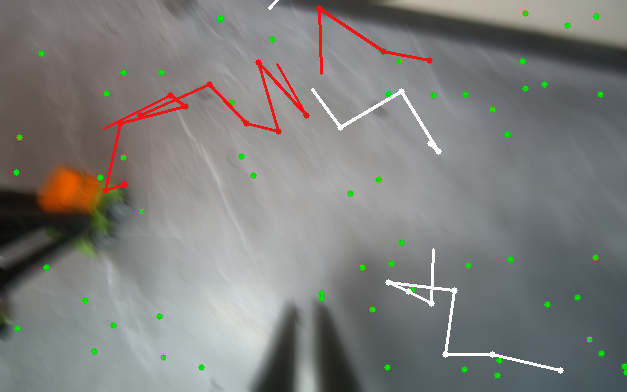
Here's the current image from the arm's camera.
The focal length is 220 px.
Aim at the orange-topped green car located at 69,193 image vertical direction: Up
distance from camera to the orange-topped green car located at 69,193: 137 millimetres
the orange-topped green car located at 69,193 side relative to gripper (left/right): Left
